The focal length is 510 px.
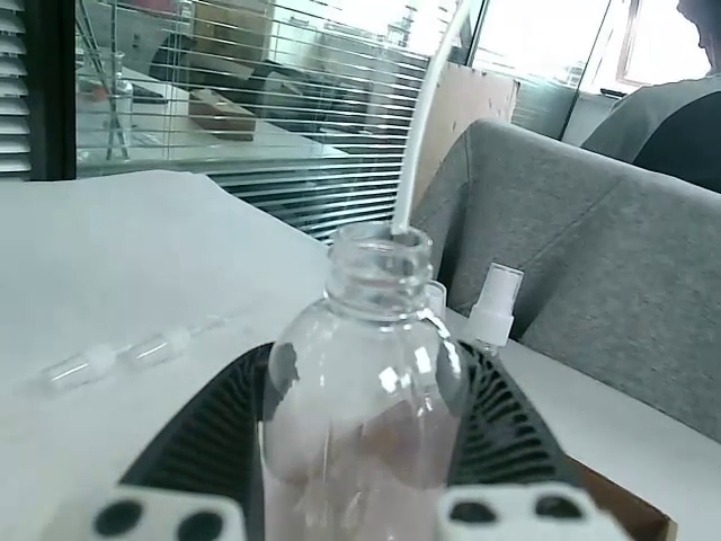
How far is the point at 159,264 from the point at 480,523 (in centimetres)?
48.0

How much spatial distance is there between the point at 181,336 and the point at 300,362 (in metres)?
0.322

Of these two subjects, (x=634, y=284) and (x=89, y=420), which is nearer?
(x=89, y=420)

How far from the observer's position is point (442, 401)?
107 millimetres

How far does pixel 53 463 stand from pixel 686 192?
0.476 metres

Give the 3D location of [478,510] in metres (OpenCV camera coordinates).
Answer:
(0.016, 0.034, 0.072)

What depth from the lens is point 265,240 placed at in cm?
60.8

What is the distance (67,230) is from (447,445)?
52.1 centimetres

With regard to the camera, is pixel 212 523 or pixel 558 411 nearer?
pixel 212 523

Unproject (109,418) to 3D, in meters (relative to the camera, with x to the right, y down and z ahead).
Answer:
(-0.157, 0.090, 0.309)

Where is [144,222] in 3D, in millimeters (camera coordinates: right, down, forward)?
(-252, -54, 573)

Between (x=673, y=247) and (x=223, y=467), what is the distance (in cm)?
44.1

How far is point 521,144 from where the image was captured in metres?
0.476

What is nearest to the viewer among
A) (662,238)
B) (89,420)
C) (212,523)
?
(212,523)

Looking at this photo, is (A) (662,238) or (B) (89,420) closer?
(B) (89,420)

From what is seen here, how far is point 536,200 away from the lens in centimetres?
48.6

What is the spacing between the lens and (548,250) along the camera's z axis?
0.490m

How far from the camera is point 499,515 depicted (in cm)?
7.1

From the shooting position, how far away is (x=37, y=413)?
11.82 inches

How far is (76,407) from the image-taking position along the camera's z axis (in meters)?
0.311

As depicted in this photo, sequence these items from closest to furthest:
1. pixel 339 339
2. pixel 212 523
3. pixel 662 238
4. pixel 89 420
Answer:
pixel 212 523 < pixel 339 339 < pixel 89 420 < pixel 662 238

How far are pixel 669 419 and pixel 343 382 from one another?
0.467 meters

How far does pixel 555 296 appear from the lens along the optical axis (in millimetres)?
494
